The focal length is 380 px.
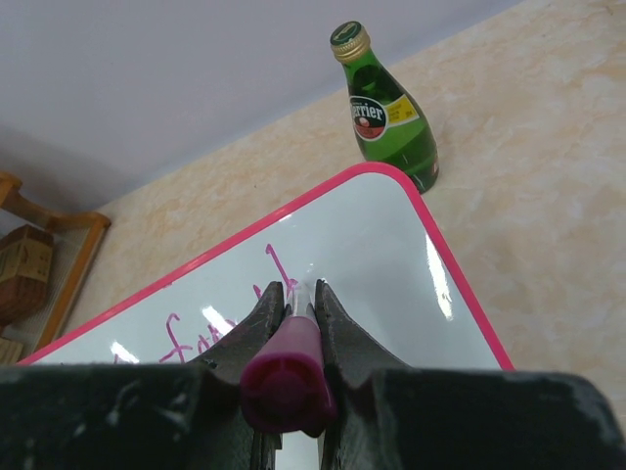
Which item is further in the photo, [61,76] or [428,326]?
[61,76]

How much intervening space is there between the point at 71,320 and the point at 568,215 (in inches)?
27.18

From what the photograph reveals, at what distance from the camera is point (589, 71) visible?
381 millimetres

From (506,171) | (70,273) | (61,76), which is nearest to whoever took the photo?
(506,171)

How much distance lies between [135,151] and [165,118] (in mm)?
96

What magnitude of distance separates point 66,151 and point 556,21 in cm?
72.9

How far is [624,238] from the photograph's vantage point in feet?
0.99

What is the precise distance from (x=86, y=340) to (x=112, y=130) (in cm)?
46.3

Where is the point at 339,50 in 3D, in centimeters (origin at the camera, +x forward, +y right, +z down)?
(28.3, 2.0, -13.9)

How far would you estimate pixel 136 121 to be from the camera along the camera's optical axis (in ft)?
1.96

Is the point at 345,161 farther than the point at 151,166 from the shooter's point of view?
No

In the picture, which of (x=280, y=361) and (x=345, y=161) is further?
(x=345, y=161)

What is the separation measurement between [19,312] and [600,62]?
86.8 centimetres

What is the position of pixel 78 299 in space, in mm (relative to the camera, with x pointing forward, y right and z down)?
(630, -389, 101)

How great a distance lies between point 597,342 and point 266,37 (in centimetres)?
48.6

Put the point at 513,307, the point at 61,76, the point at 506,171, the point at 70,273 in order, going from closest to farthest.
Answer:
the point at 513,307
the point at 506,171
the point at 61,76
the point at 70,273

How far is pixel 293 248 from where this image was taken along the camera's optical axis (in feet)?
0.71

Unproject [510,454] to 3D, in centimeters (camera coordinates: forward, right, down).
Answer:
(3.5, 1.8, 2.0)

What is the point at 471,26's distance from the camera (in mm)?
490

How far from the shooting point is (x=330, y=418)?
0.07 metres

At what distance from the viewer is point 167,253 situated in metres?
0.57

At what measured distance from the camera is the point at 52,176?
0.69m

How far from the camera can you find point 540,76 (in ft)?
1.33
